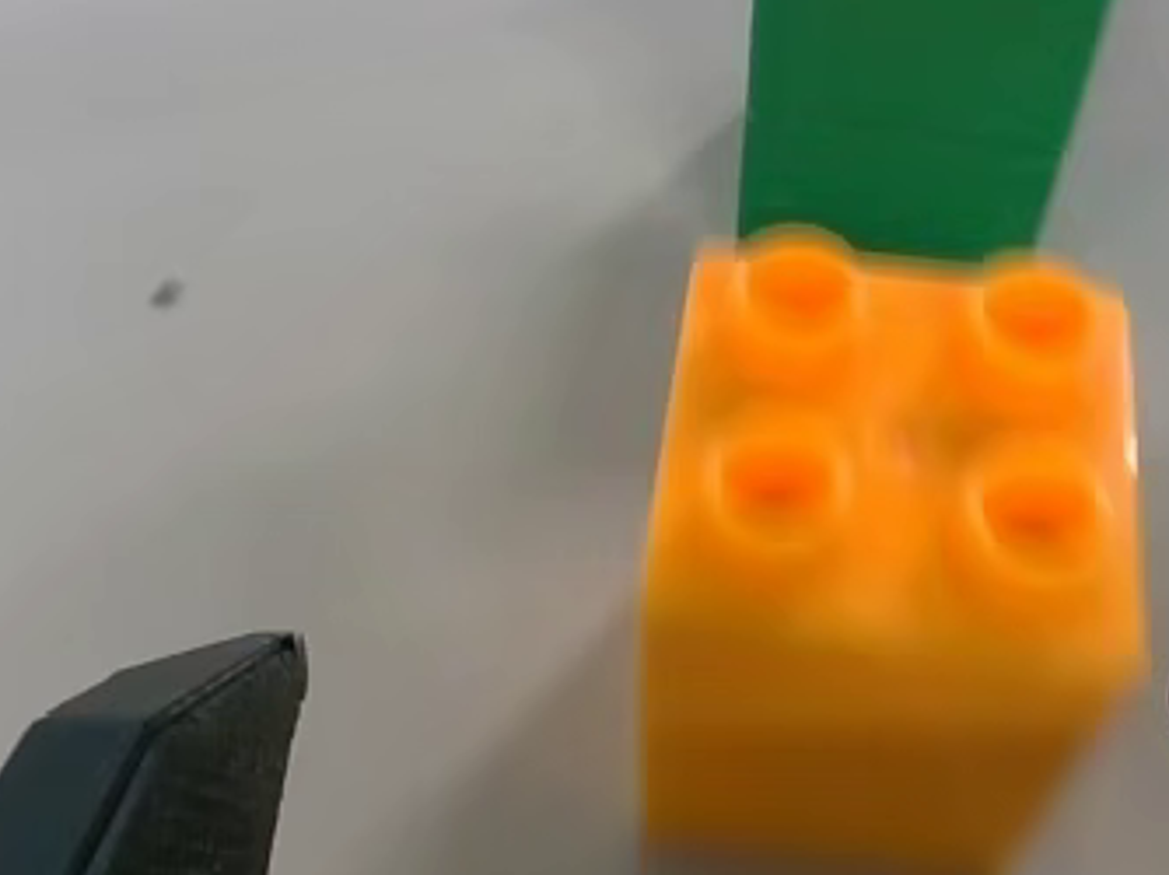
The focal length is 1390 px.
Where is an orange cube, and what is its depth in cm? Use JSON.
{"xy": [894, 589], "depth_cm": 9.2}
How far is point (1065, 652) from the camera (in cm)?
8.7
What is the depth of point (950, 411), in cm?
9.9
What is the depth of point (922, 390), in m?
0.100
